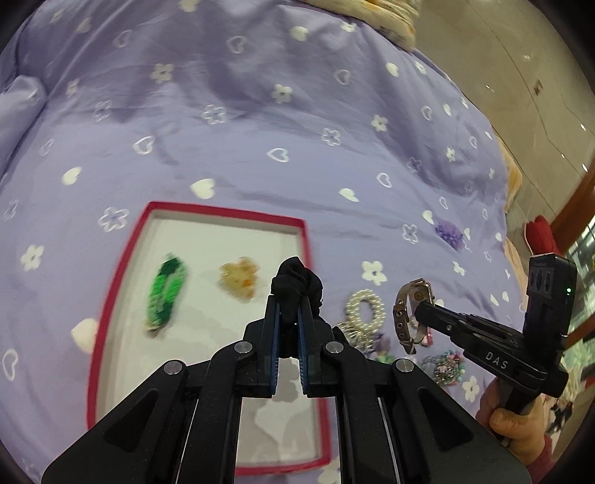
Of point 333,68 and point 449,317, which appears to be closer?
point 449,317

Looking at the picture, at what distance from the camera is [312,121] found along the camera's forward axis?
0.429 metres

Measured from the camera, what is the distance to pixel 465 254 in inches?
16.79

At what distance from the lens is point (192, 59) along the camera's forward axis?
0.947 feet

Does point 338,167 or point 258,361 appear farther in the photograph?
point 338,167

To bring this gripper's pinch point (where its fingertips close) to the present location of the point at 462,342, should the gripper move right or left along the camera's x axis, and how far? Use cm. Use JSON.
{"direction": "right", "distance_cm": 14.4}

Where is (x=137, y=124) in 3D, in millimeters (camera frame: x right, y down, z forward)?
(-269, -218, 307)

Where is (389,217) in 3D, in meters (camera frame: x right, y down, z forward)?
(0.191, -0.052, 0.398)

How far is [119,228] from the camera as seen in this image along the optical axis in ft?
0.779

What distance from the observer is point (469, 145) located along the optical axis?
1.618ft

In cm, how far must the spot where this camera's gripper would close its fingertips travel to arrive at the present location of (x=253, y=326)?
3.9

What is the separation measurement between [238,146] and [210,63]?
0.181 metres

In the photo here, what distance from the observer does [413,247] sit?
0.377m

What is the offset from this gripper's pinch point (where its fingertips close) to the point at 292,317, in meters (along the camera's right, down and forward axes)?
(0.003, -0.001, -0.027)

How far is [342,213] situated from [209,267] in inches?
8.77

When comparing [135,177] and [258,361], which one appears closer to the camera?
[258,361]

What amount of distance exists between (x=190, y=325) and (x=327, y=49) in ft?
1.802

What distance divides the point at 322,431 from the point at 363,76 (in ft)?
2.033

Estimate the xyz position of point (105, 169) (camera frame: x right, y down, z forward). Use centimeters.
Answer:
(-29.2, -12.1, 26.8)

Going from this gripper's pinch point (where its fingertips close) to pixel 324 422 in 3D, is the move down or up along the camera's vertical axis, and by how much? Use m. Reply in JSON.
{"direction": "down", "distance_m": 0.122}

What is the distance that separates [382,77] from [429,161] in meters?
0.252

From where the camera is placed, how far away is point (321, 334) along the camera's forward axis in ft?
0.282

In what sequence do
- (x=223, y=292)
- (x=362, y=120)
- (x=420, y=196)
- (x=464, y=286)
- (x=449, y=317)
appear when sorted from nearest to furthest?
(x=449, y=317) < (x=223, y=292) < (x=464, y=286) < (x=362, y=120) < (x=420, y=196)

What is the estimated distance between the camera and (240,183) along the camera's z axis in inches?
13.60

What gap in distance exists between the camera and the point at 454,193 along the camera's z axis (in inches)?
21.63

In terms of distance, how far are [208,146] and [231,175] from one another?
73 millimetres

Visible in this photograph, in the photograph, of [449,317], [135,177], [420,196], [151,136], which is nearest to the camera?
[449,317]
